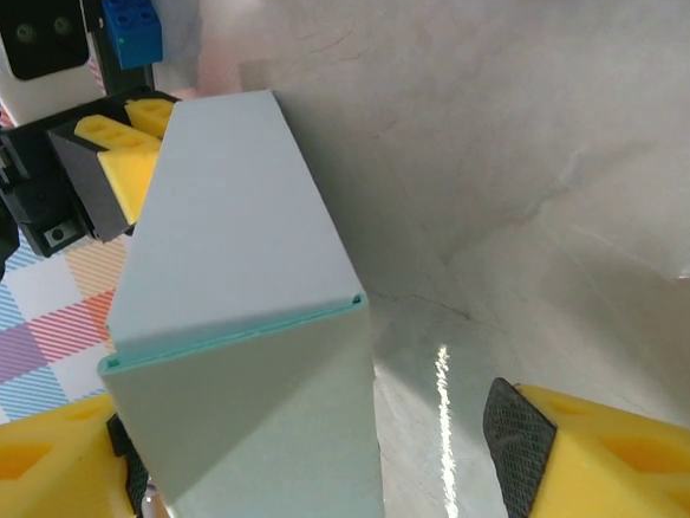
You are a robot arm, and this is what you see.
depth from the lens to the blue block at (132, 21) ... 0.323 m
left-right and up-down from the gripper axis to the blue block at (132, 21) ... 0.130 m to the left, 0.064 m up
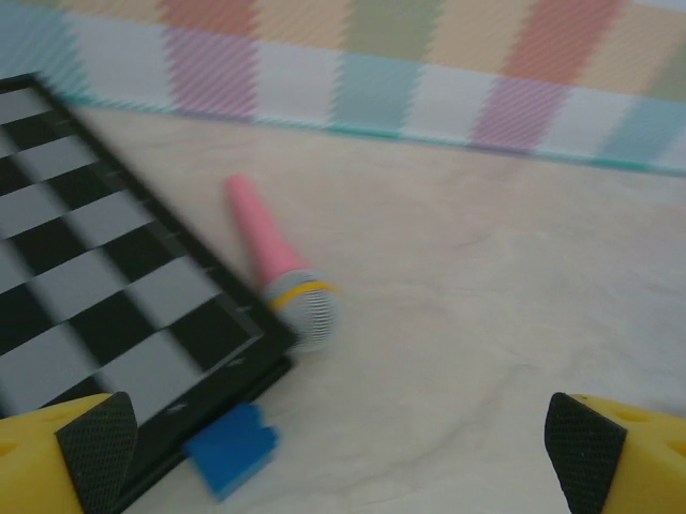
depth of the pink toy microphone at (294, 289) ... 0.274 m
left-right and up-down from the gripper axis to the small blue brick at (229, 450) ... 0.057 m to the left, 0.117 m down
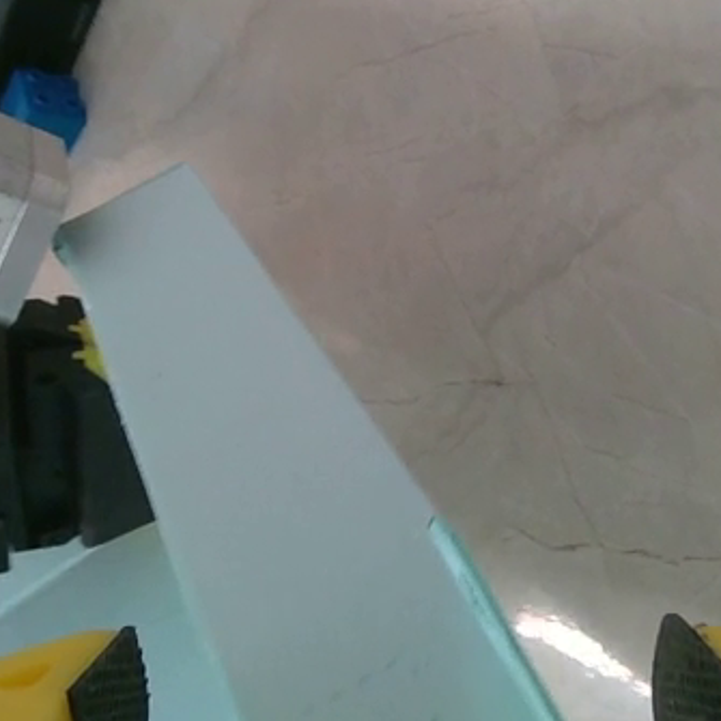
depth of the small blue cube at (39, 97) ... 0.438 m
